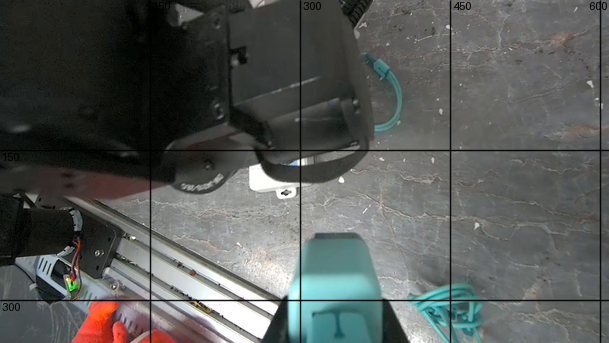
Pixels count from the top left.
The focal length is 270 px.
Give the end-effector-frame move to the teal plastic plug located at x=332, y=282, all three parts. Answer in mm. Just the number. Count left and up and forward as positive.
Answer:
0, 26, -11
